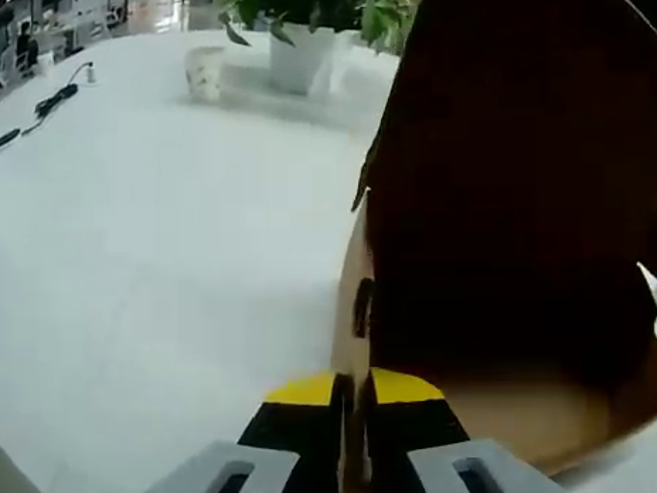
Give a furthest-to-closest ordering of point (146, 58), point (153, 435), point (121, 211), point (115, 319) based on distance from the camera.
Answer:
point (146, 58) → point (121, 211) → point (115, 319) → point (153, 435)

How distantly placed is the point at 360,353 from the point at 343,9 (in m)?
0.444

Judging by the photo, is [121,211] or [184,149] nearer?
[121,211]

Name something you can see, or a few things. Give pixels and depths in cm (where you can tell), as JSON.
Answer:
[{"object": "raised lid", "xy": [547, 153]}, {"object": "shoe box", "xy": [517, 395], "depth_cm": 17.6}]

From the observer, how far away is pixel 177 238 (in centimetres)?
23.5

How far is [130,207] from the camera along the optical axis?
9.83 inches

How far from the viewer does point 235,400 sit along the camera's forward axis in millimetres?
162

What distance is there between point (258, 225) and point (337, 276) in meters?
0.083

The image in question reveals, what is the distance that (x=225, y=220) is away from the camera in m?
0.257

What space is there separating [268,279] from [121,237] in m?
0.147

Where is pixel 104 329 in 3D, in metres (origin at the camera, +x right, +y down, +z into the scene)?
(-0.167, 0.061, 0.170)

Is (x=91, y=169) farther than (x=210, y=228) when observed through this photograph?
Yes

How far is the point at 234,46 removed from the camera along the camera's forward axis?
685 mm

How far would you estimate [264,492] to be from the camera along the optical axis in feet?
0.151

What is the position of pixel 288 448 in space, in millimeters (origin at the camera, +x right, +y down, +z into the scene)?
(-11, 53, 66)

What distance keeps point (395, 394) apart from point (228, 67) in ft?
2.230

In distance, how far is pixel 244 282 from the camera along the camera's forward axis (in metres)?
0.219

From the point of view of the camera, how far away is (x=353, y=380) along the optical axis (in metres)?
0.107
